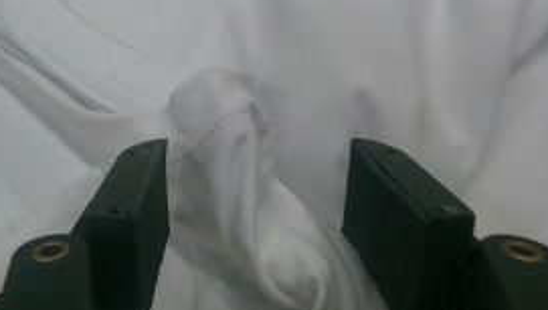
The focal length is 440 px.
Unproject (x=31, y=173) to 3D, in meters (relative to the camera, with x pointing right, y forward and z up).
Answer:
(-0.075, 0.128, -0.006)

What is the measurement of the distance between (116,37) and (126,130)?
0.055 metres

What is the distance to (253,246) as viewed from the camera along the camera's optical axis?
0.094 meters

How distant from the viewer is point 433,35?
0.141m

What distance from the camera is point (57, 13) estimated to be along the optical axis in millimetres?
170

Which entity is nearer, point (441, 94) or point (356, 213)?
point (356, 213)

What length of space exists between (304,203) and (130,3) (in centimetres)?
11.8

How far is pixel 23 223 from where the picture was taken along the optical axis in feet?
0.378

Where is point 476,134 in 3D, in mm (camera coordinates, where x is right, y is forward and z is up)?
(50, 117, 5)

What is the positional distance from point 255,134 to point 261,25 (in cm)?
6.7

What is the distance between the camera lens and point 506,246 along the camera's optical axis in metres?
0.071

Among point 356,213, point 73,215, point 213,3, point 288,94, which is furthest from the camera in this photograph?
point 213,3

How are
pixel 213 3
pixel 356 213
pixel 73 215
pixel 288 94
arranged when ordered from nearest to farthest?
pixel 356 213 < pixel 73 215 < pixel 288 94 < pixel 213 3

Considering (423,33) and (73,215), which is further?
(423,33)

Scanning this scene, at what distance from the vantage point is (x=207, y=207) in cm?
10.1

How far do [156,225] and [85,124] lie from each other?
0.069 meters

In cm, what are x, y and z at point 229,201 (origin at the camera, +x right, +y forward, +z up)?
(-1.0, 9.9, -1.0)

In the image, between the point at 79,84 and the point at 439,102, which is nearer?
the point at 439,102

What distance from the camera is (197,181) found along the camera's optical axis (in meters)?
0.105

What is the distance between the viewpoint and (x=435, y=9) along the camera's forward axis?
0.148 metres

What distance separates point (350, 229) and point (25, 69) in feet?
0.437

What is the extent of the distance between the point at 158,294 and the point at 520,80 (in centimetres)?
11.1

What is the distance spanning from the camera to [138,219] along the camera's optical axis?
2.74 inches
